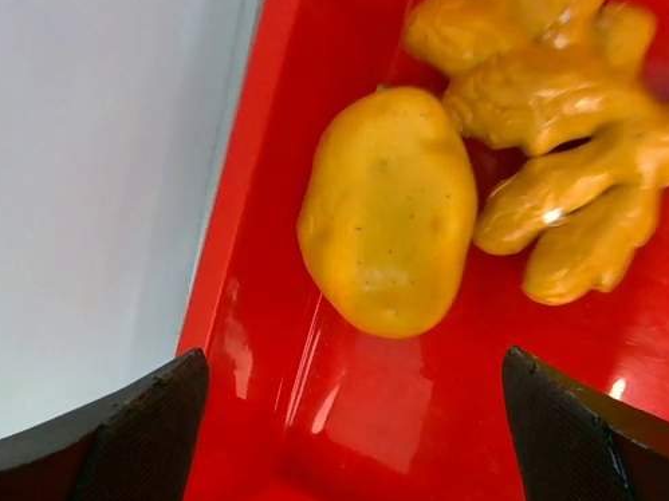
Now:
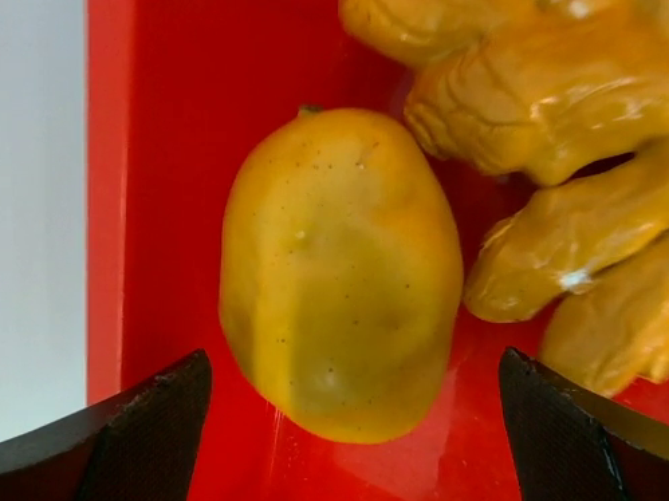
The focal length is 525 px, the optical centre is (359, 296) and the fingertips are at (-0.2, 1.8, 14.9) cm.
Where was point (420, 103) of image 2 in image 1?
[454, 96]
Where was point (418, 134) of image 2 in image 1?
[452, 117]
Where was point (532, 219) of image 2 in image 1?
[525, 176]
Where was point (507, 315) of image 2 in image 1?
[504, 245]
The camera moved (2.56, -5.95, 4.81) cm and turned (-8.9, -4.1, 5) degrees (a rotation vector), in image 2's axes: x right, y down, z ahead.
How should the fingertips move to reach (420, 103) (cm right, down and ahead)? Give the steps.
In image 1: (454, 96)
Lens distortion: small
Corrected for the turn = (454, 96) rotated by (8.9, 4.1, -5) degrees = (479, -18)
Disparity in y = -18 - 103 = -121 px
Pixels from centre = -18 - 296 = -314 px
Depth = (focal length * move down - pixels from centre * move ahead) / disparity = (525 * (-5.95) - (-314) * 4.81) / (-121) = (-3123.75 - (-1510.34)) / (-121) = -1613.41 / (-121) = 13.3 cm
Right of the camera = (x - centre x) * depth / focal length = (420 - 359) * 13.3 / 525 = 1.5 cm
Down from the camera = (y - centre y) * depth / focal length = (103 - 296) * 13.3 / 525 = -4.9 cm
From the fingertips = (right, down, depth) - fingertips = (1.5, -4.9, 13.3) - (-0.2, 1.8, 14.9) = (1.7, -6.7, -1.6) cm
Would the fingertips close on that exact spot? no
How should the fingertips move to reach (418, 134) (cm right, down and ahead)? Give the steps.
In image 1: (452, 117)
Lens distortion: small
Corrected for the turn = (452, 117) rotated by (8.9, 4.1, -5) degrees = (478, 6)
Disparity in y = 6 - 134 = -128 px
Pixels from centre = 6 - 296 = -290 px
Depth = (focal length * move down - pixels from centre * move ahead) / disparity = (525 * (-5.95) - (-290) * 4.81) / (-128) = (-3123.75 - (-1394.9)) / (-128) = -1728.85 / (-128) = 13.5 cm
Right of the camera = (x - centre x) * depth / focal length = (418 - 359) * 13.5 / 525 = 1.5 cm
Down from the camera = (y - centre y) * depth / focal length = (134 - 296) * 13.5 / 525 = -4.2 cm
From the fingertips = (right, down, depth) - fingertips = (1.5, -4.2, 13.5) - (-0.2, 1.8, 14.9) = (1.7, -6.0, -1.4) cm
Would the fingertips close on that exact spot? no
